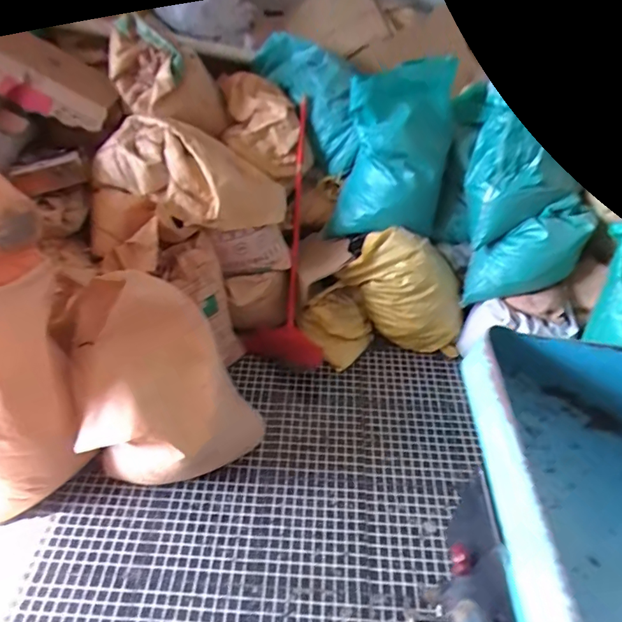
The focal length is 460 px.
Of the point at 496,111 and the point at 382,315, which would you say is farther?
the point at 382,315

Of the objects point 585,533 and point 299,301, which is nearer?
point 585,533

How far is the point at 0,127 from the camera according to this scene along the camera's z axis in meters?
1.355

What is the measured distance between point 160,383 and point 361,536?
0.699m

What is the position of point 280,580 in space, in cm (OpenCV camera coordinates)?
(-8.0, 70.1, 118.7)

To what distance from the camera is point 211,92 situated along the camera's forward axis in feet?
5.776

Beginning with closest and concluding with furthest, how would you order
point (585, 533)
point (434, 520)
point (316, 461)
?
point (585, 533) → point (434, 520) → point (316, 461)

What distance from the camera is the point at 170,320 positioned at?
50.77 inches

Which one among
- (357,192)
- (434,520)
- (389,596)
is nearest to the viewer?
(389,596)

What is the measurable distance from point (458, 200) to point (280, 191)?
2.166 ft

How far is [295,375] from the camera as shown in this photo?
167.8 cm

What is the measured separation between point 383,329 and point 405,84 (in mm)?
827

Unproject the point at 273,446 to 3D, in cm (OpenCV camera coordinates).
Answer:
(-12.1, 43.9, 148.2)

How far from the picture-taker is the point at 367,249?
1593mm

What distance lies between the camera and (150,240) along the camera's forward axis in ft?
4.688

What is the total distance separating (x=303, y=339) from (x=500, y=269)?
0.731 metres

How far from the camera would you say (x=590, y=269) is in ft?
5.178

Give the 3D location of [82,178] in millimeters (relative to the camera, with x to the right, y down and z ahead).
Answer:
(-734, -425, 1467)

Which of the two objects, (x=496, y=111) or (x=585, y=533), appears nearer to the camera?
(x=585, y=533)

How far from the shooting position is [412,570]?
1.209m

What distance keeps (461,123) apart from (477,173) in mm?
190

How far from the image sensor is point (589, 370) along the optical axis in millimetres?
485

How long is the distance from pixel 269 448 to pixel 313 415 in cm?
19.1
